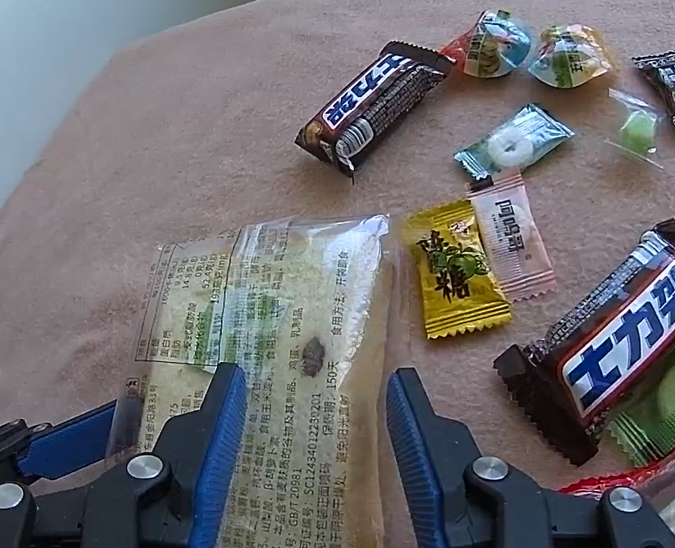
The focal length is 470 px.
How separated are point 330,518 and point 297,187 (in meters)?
0.14

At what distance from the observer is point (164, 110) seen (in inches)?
11.72

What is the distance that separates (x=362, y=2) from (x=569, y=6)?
13.4 cm

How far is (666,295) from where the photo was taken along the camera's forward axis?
0.11m

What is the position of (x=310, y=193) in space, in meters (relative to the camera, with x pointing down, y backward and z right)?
(-0.035, -0.203, -0.012)

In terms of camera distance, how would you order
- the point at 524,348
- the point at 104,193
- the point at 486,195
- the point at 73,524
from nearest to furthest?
the point at 73,524 < the point at 524,348 < the point at 486,195 < the point at 104,193

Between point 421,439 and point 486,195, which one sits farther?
point 486,195

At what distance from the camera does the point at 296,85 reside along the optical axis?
247 mm

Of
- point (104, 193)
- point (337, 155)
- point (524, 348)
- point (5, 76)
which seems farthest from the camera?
point (5, 76)

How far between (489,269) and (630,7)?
0.573ft

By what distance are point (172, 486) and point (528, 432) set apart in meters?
0.10

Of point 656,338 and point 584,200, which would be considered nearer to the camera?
point 656,338

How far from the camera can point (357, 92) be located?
19.4 centimetres

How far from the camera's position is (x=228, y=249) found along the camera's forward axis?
14.8 centimetres

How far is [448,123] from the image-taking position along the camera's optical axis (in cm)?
19.1

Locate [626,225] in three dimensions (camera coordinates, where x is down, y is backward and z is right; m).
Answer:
(-0.016, -0.139, 0.100)

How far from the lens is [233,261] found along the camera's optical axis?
5.70 inches

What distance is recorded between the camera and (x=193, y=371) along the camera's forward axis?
134 mm

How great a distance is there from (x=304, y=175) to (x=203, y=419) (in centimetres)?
13.8

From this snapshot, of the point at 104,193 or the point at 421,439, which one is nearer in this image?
the point at 421,439

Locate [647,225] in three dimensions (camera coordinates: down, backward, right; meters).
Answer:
(-0.016, -0.135, 0.107)

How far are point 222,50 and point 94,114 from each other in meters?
0.14

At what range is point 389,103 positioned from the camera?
0.19 m
